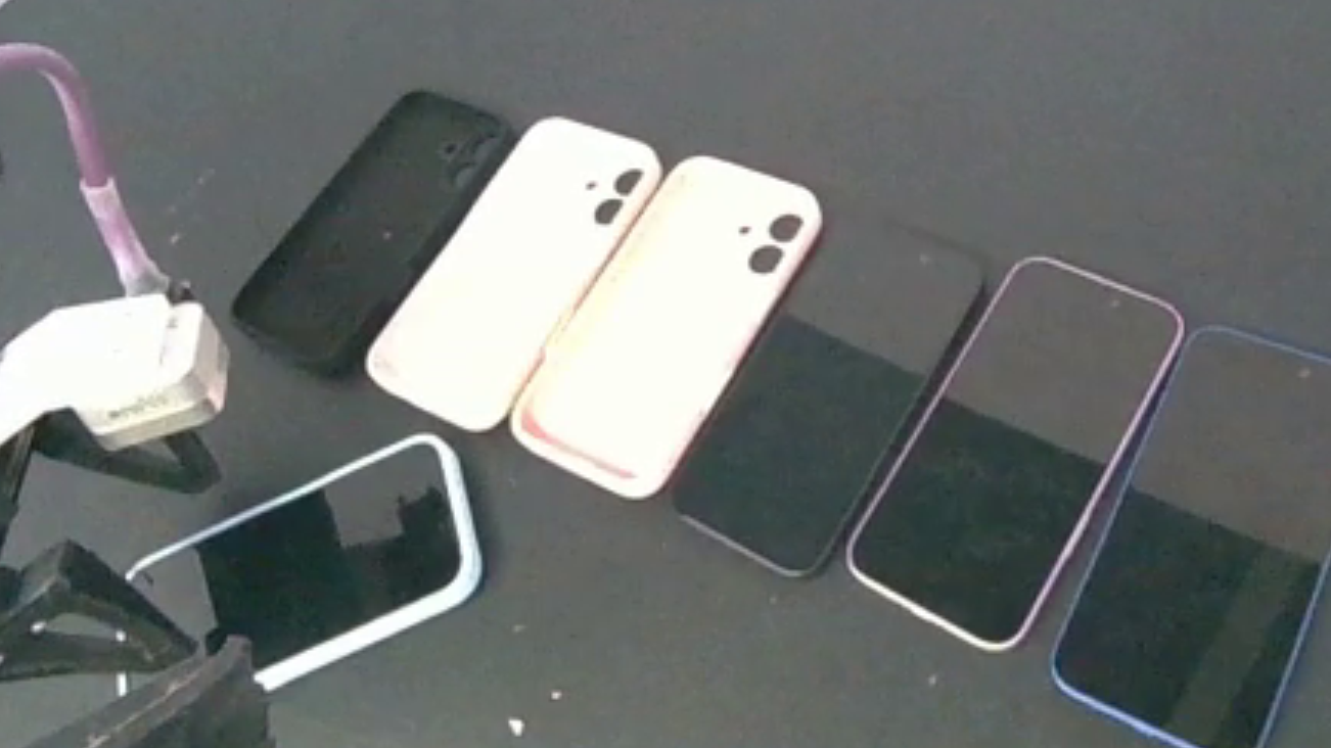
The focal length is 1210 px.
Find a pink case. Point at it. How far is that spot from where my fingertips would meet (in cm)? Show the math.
Where the fingertips would meet: pixel (838, 718), depth ≈ 9.6 cm
Pink case: pixel (670, 320), depth ≈ 50.7 cm
Forward = object depth - fingertip depth = 50.7 - 9.6 = 41.1 cm
Right of the fingertips ≈ -5.9 cm
Down from the fingertips ≈ -2.5 cm
Total distance = √(forward² + right² + down²) = √(41.1² + (-5.9)² + (-2.5)²) = 41.6 cm
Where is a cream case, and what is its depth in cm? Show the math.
Location: (516, 268)
Edge pixels: (421, 406), (603, 130)
Apparent span = √((603 - 421)² + (406 - 130)²) = 331 px
True span ≈ 15.3 cm
Depth = focal length · true span / apparent span = 1210 · 15.3 / 331 = 55.9 cm
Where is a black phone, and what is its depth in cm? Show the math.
Location: (832, 390)
Edge pixels: (738, 543), (921, 234)
Apparent span = √((921 - 738)² + (543 - 234)²) = 359 px
True span ≈ 14.6 cm
Depth = focal length · true span / apparent span = 1210 · 14.6 / 359 = 49.2 cm
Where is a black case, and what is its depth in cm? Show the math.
Location: (381, 228)
Edge pixels: (283, 357), (456, 100)
Apparent span = √((456 - 283)² + (357 - 100)²) = 310 px
True span ≈ 15.1 cm
Depth = focal length · true span / apparent span = 1210 · 15.1 / 310 = 58.9 cm
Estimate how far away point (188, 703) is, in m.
0.083
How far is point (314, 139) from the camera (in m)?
0.622
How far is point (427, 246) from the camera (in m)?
0.559
